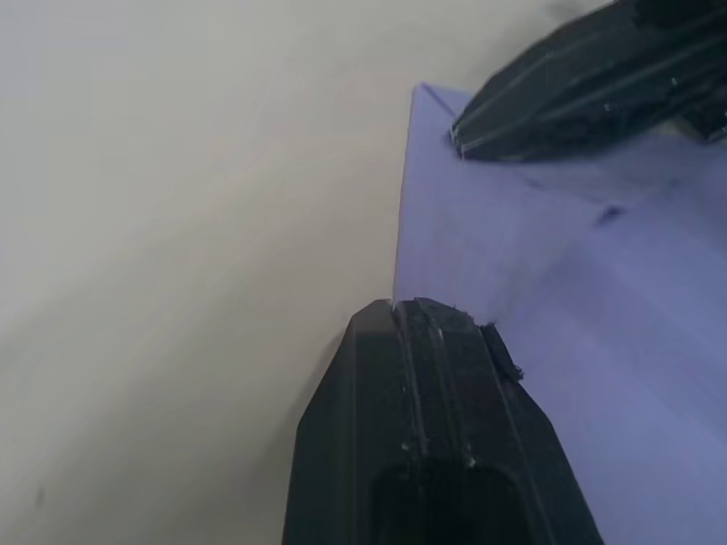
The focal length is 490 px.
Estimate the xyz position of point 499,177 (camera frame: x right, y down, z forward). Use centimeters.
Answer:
(3.3, -2.3, 11.7)

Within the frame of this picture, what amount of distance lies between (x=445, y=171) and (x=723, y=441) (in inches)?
3.13

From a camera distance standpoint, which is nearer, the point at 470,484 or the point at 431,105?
the point at 470,484

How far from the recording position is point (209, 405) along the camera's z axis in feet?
0.280

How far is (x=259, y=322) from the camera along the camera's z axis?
95 mm

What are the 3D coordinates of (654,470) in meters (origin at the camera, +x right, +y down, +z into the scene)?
(0.054, 0.037, 0.089)

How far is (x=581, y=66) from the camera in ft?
0.358

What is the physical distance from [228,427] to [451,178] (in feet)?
0.241

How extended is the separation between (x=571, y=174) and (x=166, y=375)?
101 mm

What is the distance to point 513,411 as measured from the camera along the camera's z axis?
6.2cm

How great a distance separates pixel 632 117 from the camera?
0.114 m

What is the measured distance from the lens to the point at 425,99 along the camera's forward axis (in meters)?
0.131

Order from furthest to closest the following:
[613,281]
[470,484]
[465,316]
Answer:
1. [613,281]
2. [465,316]
3. [470,484]

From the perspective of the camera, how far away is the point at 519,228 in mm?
111

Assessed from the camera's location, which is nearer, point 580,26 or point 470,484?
point 470,484

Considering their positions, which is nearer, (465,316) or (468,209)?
(465,316)

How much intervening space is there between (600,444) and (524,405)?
38mm

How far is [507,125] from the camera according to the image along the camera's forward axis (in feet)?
0.365

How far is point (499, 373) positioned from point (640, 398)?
4.7 centimetres

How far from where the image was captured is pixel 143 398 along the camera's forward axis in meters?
0.085

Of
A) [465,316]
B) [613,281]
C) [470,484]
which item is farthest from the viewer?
[613,281]

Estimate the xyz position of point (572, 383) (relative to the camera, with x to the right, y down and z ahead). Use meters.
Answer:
(0.041, 0.022, 0.096)
